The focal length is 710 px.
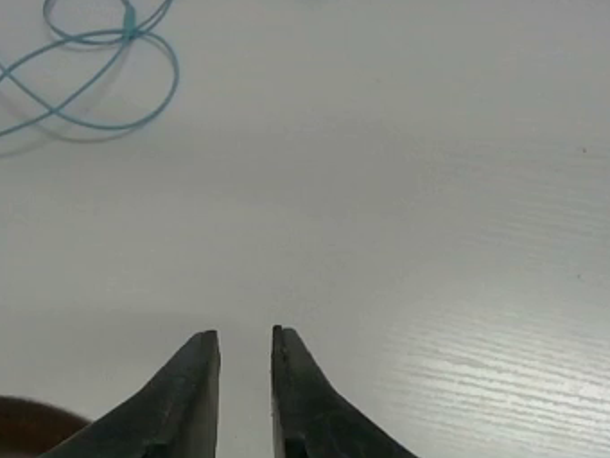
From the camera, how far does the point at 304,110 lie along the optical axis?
378 mm

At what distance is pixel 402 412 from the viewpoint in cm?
30.3

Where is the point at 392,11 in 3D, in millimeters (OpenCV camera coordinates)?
(48, -120, 401)

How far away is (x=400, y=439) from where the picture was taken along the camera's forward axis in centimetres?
29.8

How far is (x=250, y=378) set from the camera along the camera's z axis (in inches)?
12.49

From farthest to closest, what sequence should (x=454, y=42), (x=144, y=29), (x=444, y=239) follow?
(x=144, y=29) > (x=454, y=42) > (x=444, y=239)

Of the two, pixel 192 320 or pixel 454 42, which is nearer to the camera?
pixel 192 320

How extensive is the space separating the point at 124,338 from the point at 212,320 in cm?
4.3

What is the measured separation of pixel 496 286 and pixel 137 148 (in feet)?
0.650

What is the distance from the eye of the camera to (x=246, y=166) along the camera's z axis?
0.367 m

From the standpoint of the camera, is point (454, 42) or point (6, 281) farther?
point (454, 42)

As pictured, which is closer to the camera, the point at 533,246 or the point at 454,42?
the point at 533,246

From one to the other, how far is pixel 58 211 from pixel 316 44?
0.549 feet

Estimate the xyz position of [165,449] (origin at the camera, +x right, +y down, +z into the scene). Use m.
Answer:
(-0.017, 0.026, 0.083)

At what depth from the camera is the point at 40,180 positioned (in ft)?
1.242

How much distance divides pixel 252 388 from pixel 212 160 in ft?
0.405

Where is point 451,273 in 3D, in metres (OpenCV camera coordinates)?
(0.067, 0.021, 0.328)

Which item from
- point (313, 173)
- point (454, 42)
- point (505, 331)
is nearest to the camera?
point (505, 331)

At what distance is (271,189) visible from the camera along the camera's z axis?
1.180ft

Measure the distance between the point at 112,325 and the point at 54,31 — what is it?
198 mm

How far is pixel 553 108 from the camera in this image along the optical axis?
361mm

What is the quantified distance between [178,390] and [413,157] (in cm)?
27.0

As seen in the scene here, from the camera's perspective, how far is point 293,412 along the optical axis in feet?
0.317
